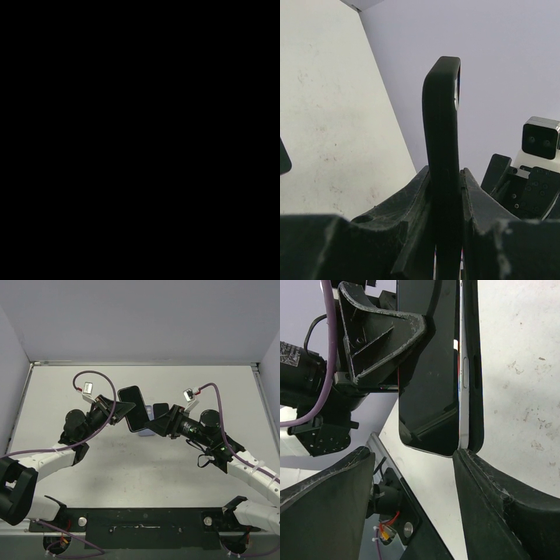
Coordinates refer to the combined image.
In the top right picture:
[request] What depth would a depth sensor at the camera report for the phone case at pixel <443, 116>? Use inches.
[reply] ~3.4 in
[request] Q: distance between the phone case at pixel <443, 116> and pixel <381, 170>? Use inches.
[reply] ~20.7 in
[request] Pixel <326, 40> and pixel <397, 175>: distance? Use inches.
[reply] ~13.6 in
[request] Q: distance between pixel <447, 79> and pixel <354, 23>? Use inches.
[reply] ~28.8 in
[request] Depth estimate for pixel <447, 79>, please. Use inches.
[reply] ~3.3 in
